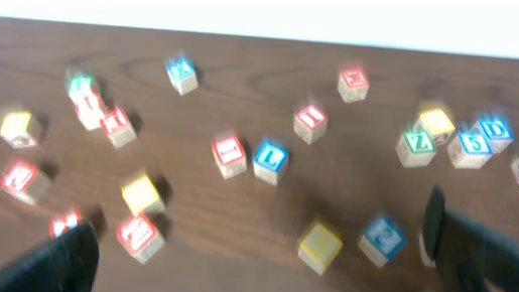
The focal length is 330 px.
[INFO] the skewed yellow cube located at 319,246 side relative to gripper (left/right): Right.
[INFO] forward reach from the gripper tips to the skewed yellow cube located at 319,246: 16 cm.
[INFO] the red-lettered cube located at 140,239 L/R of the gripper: Left.
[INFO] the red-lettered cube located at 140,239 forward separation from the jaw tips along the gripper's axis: 17 cm.
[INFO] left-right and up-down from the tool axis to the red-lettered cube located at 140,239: Left: 11 cm; down: 16 cm.
